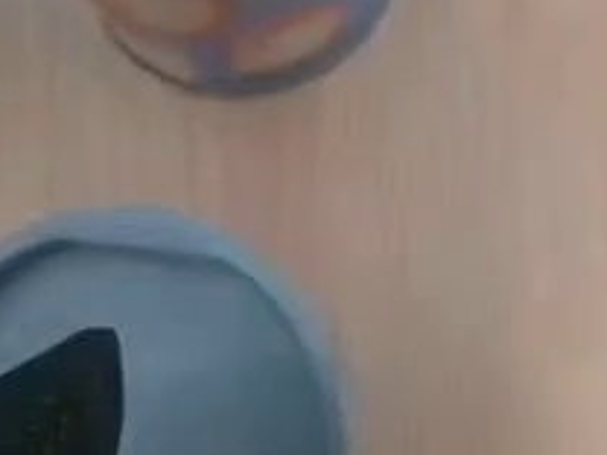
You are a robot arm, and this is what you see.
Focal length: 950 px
1. Pixel (252, 150) from pixel (80, 427), distance in centimetres? Roughly is fine. Just the number.
11
2. Pixel (80, 310) — depth in centimetres? Roughly is fine. Just the number.
14
3. Find the depth of pixel (252, 150). Use centimetres. Roughly is fine. Just the number.
19
